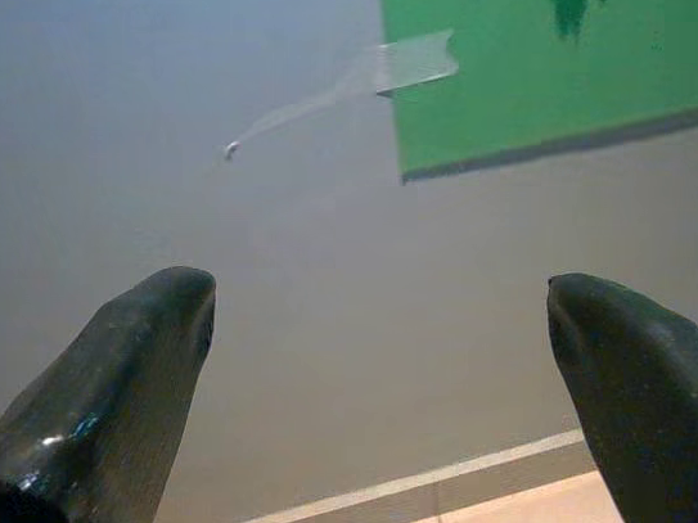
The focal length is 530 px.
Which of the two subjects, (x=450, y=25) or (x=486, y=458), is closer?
(x=450, y=25)

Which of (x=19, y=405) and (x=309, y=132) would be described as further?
(x=309, y=132)

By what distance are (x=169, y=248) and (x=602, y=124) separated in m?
0.487

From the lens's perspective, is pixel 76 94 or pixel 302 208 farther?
pixel 302 208

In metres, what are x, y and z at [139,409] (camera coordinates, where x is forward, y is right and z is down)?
(0.068, -0.027, 0.019)

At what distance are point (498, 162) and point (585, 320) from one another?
0.511 m

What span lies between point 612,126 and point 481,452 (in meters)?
0.541

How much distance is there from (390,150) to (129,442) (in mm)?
495

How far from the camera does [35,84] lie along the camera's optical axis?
17.29 inches

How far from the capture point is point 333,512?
82.2 cm

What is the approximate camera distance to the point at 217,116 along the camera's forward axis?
485 millimetres

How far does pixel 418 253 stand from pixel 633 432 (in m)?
0.540

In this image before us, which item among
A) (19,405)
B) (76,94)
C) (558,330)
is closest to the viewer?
(19,405)

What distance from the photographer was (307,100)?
494 mm

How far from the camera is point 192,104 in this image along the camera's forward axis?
1.559 ft

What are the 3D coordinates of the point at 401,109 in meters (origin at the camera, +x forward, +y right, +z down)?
(0.515, 0.052, -0.150)

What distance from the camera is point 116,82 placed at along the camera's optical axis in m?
0.452

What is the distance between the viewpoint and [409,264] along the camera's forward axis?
2.029ft

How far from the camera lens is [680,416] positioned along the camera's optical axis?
65mm

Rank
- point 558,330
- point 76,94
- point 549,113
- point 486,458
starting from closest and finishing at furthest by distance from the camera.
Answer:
point 558,330 < point 76,94 < point 549,113 < point 486,458

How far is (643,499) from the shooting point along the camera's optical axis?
0.243 feet

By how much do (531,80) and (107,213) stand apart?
44.6 centimetres

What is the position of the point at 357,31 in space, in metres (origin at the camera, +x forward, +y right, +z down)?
(0.469, 0.008, -0.209)
